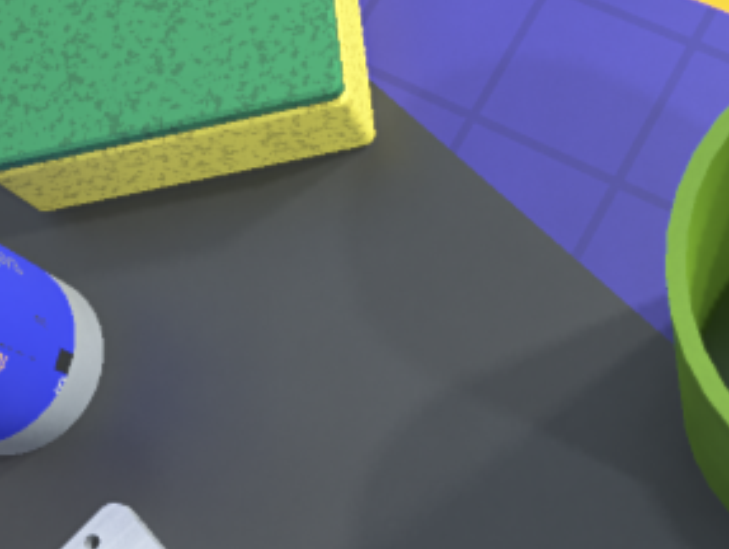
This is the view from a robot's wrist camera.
Operator: Report the depth value at the sponge located at (166,47). [m] Roughly is fine. Answer in JSON.
Robot: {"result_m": 0.30}
Operator: Tell me which of point (229,288) and point (725,138) is more distant from the lens. Answer in JSON.
Robot: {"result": "point (229,288)"}
Operator: Measure the straight-line distance from the sponge located at (166,47) to point (491,49). [m] Roughly is fine. Answer in JSON.
Robot: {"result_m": 0.08}
Operator: What's the camera's distance to point (138,476)? [m] Roughly is fine. Answer in JSON.
Robot: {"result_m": 0.31}
Operator: What's the distance from my viewpoint to point (128,57)? [m] Roughly is fine. Answer in JSON.
Robot: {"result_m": 0.30}
